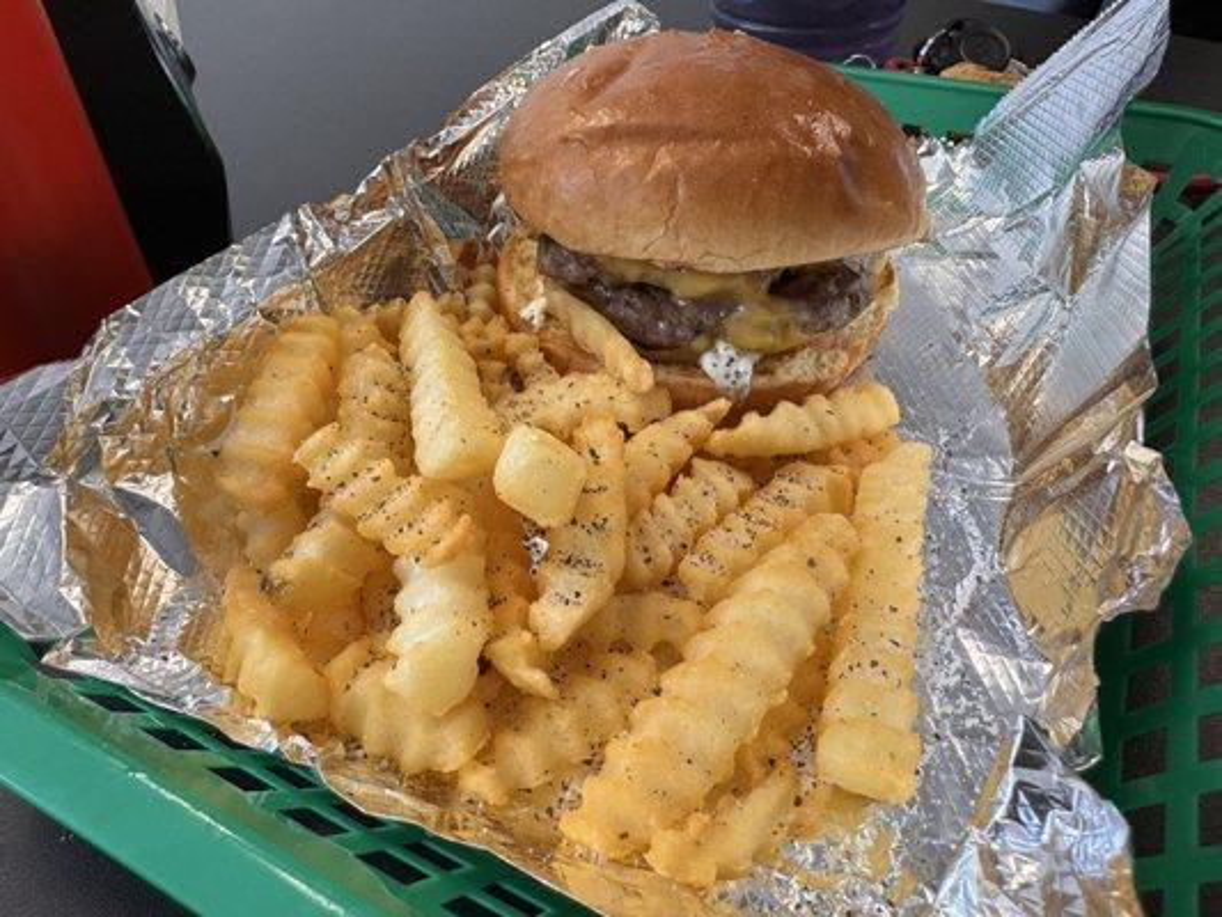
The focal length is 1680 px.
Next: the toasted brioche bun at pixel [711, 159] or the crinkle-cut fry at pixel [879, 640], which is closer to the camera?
The crinkle-cut fry
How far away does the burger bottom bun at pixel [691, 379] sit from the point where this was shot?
0.435 m
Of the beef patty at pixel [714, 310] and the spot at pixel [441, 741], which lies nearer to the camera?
The spot at pixel [441, 741]
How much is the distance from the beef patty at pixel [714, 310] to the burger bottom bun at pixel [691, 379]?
0.019 m
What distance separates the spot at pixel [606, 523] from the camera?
0.354 m
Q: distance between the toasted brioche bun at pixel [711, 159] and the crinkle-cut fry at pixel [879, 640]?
0.132 m
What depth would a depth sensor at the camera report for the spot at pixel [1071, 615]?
0.397 m
